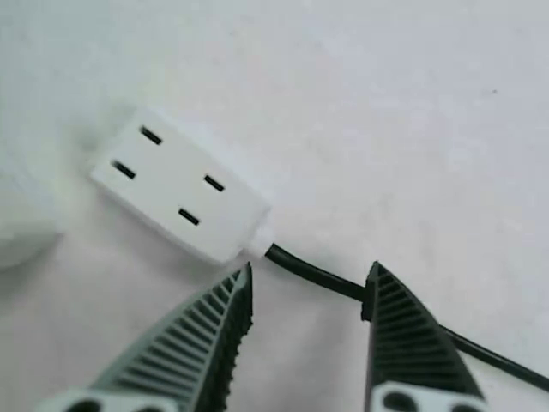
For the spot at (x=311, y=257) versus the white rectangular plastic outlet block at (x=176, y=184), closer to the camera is the white rectangular plastic outlet block at (x=176, y=184).
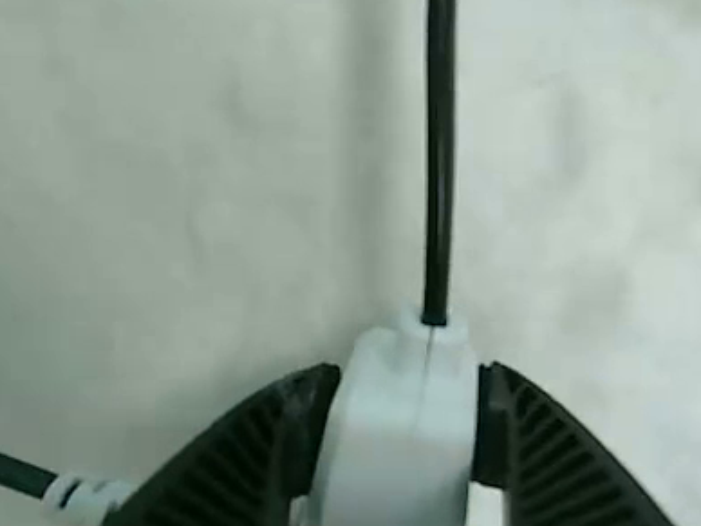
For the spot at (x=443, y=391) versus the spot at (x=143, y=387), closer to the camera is the spot at (x=443, y=391).
